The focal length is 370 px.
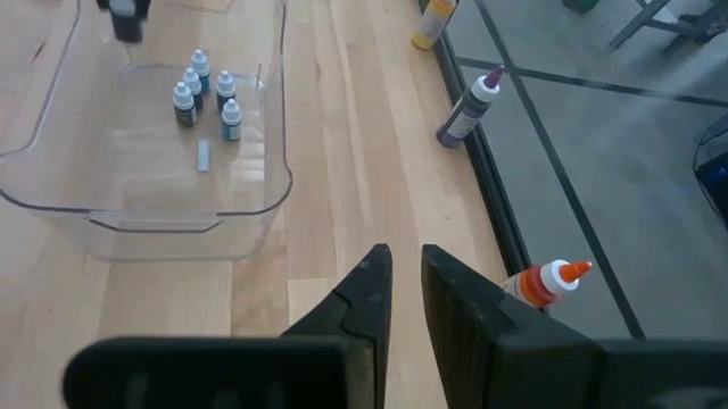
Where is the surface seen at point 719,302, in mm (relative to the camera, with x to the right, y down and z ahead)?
(1766, 490, 1795)

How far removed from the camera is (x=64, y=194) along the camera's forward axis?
1.020 feet

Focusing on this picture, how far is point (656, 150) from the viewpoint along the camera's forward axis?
7.328 feet

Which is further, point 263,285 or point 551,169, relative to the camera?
point 551,169

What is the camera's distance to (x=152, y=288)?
29.8cm

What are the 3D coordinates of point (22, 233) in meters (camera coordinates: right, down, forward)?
(-0.269, 0.024, 0.288)

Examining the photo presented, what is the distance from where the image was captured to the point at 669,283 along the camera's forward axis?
1740 mm

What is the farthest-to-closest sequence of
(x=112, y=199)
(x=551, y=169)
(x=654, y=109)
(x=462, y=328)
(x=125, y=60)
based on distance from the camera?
(x=654, y=109), (x=551, y=169), (x=125, y=60), (x=112, y=199), (x=462, y=328)

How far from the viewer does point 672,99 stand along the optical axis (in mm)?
2602

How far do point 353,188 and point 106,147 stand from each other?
24.1 cm

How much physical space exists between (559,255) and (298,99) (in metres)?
1.527

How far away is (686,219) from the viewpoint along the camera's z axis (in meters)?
2.004

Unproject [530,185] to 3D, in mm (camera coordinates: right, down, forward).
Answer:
(806, -85, 1742)

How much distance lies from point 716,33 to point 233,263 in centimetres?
441.3

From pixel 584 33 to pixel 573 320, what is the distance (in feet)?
7.523

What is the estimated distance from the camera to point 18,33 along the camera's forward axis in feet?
1.215

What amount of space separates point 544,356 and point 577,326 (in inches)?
67.51

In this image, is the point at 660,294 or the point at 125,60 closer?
the point at 125,60

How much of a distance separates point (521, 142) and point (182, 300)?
188.8 cm

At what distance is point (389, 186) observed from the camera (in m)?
0.419

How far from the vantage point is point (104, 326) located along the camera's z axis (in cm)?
27.5

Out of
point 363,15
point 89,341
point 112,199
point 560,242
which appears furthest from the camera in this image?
point 560,242

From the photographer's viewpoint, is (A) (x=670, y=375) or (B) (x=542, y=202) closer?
(A) (x=670, y=375)
